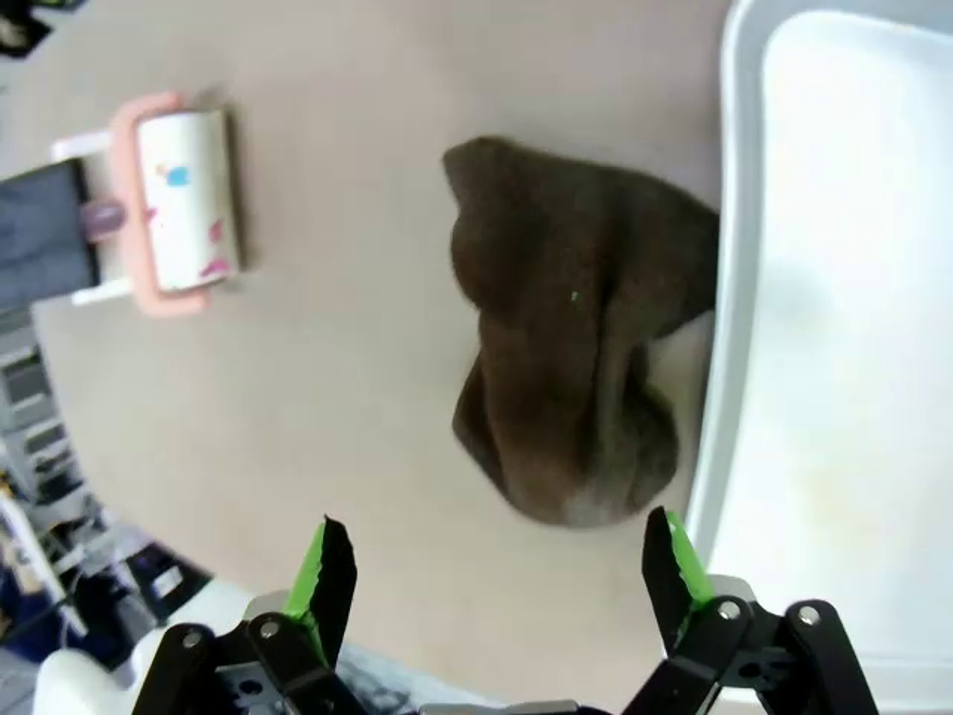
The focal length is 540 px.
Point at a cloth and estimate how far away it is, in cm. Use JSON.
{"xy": [581, 374], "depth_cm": 21.6}
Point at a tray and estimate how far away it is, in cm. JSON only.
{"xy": [834, 298], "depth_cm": 18.9}
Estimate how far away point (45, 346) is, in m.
0.548
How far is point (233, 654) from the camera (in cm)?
8.6
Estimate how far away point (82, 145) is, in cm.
25.4
